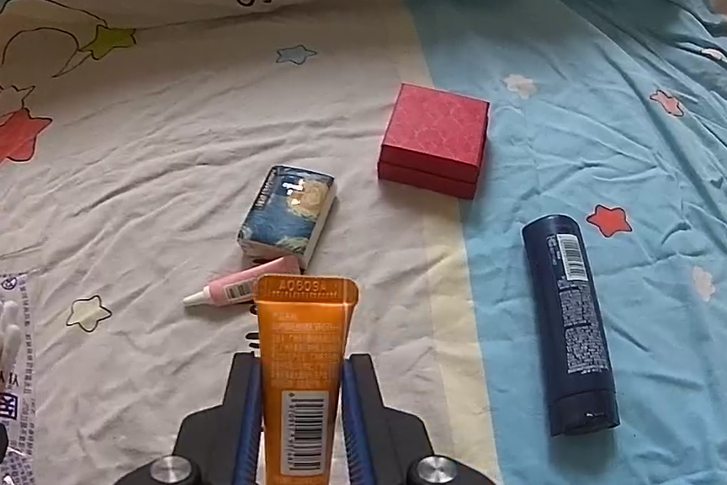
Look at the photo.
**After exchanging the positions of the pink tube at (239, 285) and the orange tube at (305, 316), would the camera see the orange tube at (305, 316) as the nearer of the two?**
No

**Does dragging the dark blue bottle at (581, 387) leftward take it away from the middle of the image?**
No

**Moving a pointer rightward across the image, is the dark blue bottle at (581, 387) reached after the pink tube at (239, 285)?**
Yes

